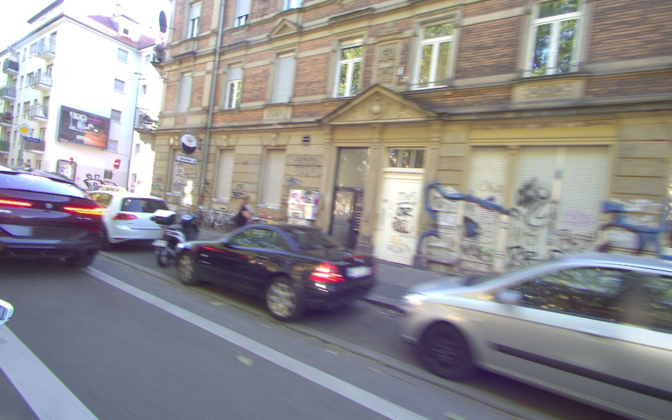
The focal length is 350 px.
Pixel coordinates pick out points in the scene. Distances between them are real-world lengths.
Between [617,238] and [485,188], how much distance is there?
3.19 metres

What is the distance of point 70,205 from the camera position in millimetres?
5656

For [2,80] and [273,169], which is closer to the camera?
[273,169]

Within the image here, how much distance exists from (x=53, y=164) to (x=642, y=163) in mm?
36897

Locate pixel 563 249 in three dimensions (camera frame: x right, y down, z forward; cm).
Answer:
(567, 71, 866)

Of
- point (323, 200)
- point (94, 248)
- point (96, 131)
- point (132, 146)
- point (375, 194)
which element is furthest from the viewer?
point (132, 146)

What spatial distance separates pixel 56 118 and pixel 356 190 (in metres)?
29.8

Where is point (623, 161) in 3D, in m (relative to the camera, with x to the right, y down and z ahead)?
(6.52, -1.27, 7.87)

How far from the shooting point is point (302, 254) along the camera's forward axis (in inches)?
194

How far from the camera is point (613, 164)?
8.07 m

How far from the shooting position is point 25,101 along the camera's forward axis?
1329 inches

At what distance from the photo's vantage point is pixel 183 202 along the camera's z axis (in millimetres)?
17274

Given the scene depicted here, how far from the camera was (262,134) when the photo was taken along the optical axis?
14562 millimetres

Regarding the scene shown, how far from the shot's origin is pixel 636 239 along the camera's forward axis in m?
7.67

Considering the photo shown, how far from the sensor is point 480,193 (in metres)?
9.86

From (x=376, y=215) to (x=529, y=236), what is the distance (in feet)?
14.6

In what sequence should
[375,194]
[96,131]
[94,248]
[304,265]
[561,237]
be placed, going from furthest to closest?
[96,131] > [375,194] > [561,237] > [94,248] > [304,265]

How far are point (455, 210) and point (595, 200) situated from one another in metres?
3.25

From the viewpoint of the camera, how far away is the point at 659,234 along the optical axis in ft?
24.5

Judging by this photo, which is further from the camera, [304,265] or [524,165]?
[524,165]

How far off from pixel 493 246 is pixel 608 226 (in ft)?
8.48

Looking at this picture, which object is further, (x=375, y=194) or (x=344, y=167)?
(x=344, y=167)

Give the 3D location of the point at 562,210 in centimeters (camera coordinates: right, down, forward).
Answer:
(569, -23, 875)
